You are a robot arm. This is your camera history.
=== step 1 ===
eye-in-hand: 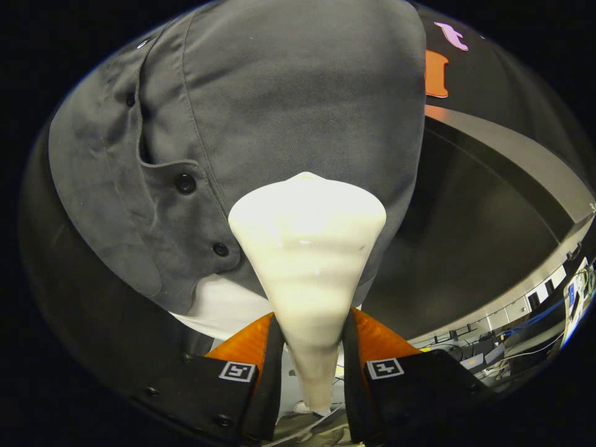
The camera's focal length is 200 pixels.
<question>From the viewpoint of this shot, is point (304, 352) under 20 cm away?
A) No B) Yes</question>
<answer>B</answer>
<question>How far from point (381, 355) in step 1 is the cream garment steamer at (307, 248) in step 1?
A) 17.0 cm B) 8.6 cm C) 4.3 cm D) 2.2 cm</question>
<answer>B</answer>
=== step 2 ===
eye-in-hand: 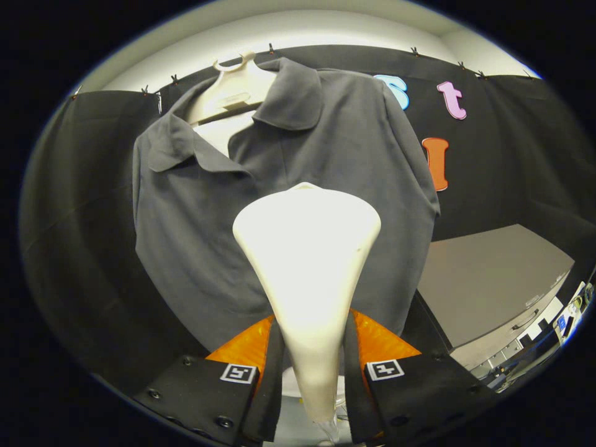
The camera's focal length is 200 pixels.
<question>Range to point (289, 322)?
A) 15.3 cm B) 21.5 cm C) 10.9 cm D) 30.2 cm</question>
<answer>C</answer>
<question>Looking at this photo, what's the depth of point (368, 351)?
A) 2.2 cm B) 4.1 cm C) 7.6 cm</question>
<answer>C</answer>
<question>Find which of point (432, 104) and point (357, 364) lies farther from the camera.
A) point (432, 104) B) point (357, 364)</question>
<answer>A</answer>
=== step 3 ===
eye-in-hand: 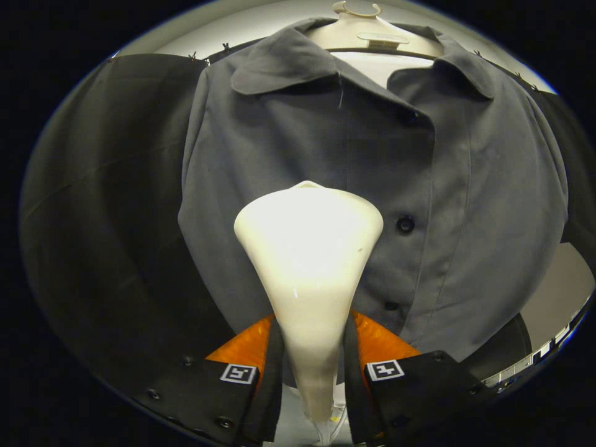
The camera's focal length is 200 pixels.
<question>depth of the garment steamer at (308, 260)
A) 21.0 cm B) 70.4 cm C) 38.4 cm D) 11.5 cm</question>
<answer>D</answer>
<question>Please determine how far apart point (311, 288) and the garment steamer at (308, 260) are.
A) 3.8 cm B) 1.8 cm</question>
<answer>B</answer>
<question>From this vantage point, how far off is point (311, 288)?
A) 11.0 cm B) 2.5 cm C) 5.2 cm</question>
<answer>A</answer>
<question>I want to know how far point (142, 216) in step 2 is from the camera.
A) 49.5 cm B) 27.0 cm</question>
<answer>B</answer>
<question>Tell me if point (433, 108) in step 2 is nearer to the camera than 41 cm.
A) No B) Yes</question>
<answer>A</answer>
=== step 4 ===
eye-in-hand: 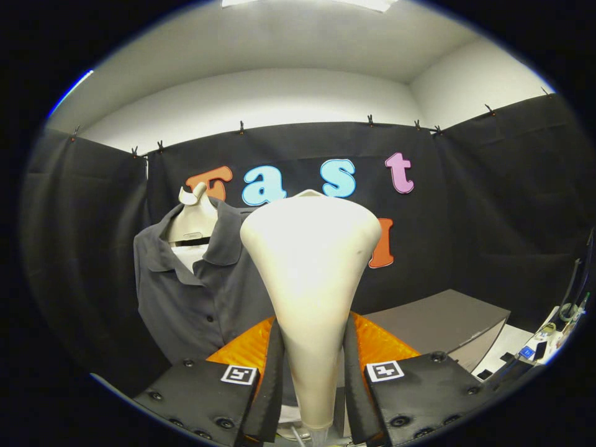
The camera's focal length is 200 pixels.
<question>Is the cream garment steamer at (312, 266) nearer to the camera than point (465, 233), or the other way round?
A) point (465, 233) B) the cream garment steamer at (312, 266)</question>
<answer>B</answer>
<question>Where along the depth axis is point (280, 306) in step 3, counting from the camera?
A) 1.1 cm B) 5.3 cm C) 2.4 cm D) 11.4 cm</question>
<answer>D</answer>
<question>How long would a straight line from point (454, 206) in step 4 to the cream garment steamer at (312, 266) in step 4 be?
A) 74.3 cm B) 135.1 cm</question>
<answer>B</answer>
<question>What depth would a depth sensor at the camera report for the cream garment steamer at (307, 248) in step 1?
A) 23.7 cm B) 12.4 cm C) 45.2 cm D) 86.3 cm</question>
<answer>B</answer>
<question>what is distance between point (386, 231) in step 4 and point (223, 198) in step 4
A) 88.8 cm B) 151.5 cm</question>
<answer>A</answer>
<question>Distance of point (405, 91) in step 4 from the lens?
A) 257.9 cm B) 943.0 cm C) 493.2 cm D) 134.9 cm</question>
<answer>D</answer>
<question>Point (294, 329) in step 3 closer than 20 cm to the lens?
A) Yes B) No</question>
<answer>A</answer>
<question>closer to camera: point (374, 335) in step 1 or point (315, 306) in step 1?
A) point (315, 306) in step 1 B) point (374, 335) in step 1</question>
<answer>B</answer>
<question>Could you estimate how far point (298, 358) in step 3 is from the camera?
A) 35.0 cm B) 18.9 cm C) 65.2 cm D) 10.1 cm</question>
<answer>D</answer>
